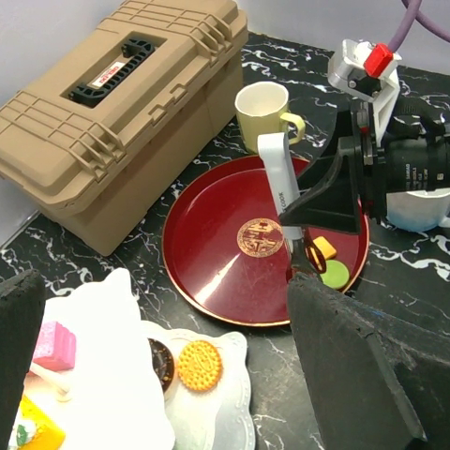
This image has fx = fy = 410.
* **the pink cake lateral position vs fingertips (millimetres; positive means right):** -82
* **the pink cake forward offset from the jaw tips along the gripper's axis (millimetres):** 39
